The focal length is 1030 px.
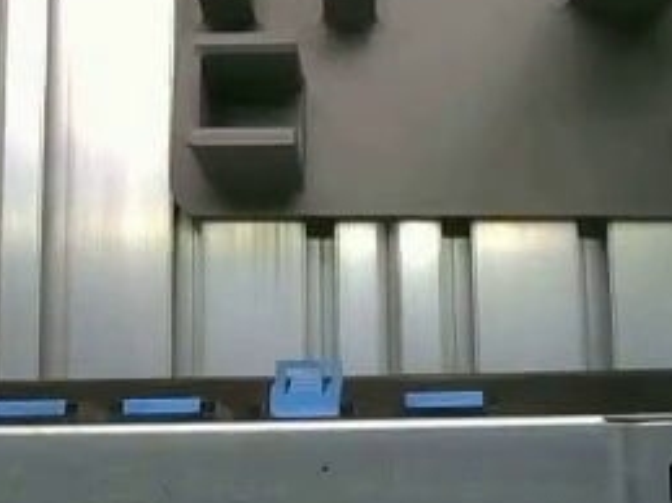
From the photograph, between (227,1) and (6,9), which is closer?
(227,1)

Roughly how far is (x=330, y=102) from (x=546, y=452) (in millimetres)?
199

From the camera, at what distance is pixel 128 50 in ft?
1.045

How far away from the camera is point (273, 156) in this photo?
0.909ft

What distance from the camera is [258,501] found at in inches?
4.90

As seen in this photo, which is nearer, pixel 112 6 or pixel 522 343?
pixel 522 343

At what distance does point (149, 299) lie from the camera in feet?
0.995

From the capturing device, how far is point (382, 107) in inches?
12.15

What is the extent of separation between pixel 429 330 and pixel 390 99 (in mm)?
70

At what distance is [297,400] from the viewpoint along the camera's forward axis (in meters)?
0.157

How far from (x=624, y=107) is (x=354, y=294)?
97 mm

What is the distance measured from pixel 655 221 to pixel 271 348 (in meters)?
0.119

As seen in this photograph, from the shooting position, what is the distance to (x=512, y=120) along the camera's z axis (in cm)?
30.7

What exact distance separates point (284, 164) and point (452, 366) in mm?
76

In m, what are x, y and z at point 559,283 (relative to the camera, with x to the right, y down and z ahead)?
(0.065, 0.010, 0.301)

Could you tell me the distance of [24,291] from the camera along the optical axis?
0.998 feet

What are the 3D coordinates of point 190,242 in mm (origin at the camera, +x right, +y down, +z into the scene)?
(-44, -3, 308)

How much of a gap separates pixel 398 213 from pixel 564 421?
180 mm

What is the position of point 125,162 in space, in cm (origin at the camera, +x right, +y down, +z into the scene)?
(-6.4, -2.7, 31.2)

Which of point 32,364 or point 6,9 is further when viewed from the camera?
point 6,9

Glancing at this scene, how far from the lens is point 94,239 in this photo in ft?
1.007
